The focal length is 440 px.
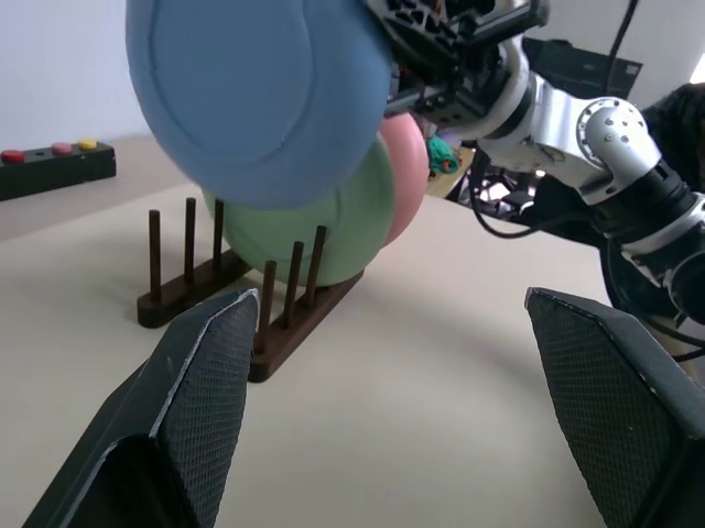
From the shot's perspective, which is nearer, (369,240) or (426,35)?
(426,35)

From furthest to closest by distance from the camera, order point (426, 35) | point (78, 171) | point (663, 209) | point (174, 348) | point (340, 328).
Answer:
point (78, 171)
point (340, 328)
point (663, 209)
point (426, 35)
point (174, 348)

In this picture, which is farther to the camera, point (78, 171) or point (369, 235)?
point (78, 171)

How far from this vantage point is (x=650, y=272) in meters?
0.33

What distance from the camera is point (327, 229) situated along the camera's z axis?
0.36 metres

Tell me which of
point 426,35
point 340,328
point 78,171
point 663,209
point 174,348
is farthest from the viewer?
point 78,171

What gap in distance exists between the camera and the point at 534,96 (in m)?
0.29

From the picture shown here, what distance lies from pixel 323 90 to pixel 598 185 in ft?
0.72

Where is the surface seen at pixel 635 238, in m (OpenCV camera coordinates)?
(0.210, -0.022, 0.318)

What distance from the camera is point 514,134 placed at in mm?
297

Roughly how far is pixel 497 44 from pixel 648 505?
256 mm

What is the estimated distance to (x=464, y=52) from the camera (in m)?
0.25

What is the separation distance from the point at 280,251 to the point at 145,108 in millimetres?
163

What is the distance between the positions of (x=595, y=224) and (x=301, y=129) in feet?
0.83

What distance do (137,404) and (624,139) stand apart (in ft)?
1.12

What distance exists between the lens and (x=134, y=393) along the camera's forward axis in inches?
2.44

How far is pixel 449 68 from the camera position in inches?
9.78

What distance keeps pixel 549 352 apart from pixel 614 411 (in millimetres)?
25

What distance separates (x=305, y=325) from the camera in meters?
0.36

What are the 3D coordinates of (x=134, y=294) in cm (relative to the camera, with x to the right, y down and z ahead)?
(-19.1, 2.4, 38.3)

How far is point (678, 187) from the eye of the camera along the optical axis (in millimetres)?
303

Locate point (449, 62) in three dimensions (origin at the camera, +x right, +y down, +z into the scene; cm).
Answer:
(5.6, -11.7, 24.5)

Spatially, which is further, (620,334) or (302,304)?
(302,304)
